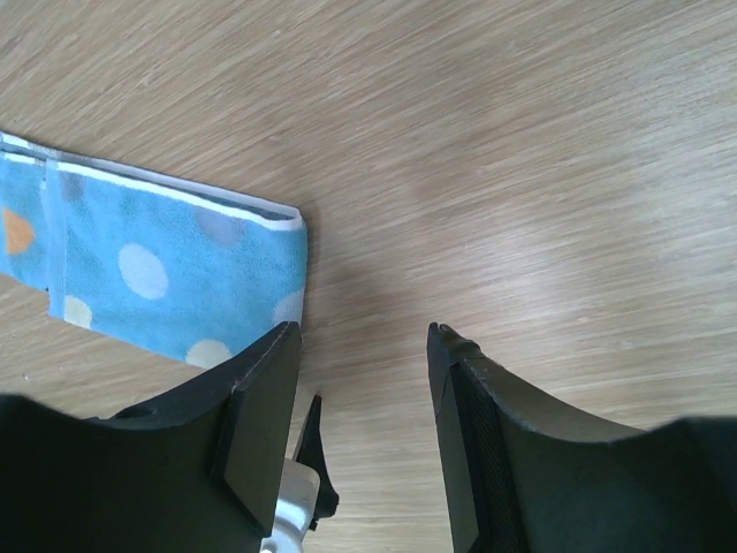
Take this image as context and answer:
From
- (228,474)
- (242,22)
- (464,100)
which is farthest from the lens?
(242,22)

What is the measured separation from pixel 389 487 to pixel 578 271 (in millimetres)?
224

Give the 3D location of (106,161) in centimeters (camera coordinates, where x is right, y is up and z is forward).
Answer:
(-19.1, 8.3, 32.3)

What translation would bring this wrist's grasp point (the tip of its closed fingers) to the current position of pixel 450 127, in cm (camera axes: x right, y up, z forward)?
(4.5, 9.7, 8.9)

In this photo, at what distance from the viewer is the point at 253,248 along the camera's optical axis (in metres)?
0.296

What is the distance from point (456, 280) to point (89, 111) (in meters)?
0.279

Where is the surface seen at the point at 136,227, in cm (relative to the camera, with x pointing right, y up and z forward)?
(-16.8, 3.5, 32.3)

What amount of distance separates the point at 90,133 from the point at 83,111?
15mm

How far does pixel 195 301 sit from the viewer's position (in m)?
0.327

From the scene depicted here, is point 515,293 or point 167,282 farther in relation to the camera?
point 167,282

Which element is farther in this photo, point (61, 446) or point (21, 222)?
point (21, 222)

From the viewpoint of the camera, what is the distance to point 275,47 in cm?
25.3

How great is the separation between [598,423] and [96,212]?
1.184 feet

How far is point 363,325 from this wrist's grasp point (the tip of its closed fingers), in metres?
0.156

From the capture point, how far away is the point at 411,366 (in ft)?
0.997

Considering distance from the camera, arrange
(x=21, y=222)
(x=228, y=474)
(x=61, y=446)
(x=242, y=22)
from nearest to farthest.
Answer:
(x=61, y=446) → (x=228, y=474) → (x=242, y=22) → (x=21, y=222)

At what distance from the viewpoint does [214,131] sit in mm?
286

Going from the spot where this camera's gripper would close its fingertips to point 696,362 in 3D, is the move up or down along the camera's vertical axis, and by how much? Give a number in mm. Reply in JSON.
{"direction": "down", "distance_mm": 29}

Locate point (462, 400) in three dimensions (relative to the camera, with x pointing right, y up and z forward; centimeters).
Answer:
(2.0, -2.7, 9.7)

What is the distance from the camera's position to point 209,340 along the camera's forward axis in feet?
1.102

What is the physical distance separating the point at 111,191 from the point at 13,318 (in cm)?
23.1

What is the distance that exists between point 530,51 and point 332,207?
13.6 cm

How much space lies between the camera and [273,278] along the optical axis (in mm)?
293

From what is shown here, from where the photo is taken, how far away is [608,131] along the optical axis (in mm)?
215

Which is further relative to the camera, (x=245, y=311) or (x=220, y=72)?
(x=245, y=311)

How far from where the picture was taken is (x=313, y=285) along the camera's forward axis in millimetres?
306

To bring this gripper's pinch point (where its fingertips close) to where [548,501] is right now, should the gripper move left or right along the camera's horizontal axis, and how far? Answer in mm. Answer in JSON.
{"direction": "right", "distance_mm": 25}
